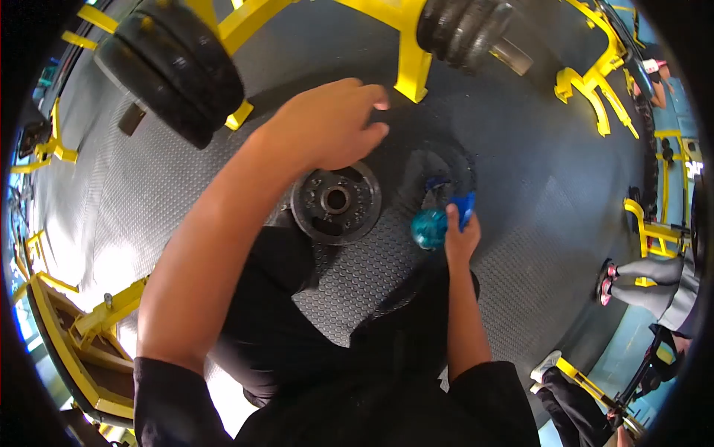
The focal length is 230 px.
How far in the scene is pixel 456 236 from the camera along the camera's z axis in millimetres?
443

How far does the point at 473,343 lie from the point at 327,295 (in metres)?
0.452

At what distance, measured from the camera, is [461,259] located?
17.07 inches

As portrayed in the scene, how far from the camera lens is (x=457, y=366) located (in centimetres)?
33.9

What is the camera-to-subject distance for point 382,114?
623mm

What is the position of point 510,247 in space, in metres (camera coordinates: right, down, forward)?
(0.555, 0.076, 0.703)

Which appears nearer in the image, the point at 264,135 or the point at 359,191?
the point at 264,135

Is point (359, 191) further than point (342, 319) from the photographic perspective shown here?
No

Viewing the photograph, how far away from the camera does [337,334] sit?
697 mm

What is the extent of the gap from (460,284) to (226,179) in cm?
43.5

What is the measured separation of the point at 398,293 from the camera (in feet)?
2.286

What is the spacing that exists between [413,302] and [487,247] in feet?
1.048

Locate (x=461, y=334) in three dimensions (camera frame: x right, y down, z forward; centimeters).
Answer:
(19.3, 20.3, 36.6)

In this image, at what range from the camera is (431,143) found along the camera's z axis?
64.1 centimetres

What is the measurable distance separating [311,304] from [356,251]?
0.221 metres

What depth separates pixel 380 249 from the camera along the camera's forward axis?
672 mm

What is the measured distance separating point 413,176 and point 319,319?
20.81 inches

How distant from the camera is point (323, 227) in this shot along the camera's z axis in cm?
61.0

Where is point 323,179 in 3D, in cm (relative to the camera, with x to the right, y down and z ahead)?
(-9.2, -12.3, 59.5)

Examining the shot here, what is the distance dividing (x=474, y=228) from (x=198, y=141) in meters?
0.564
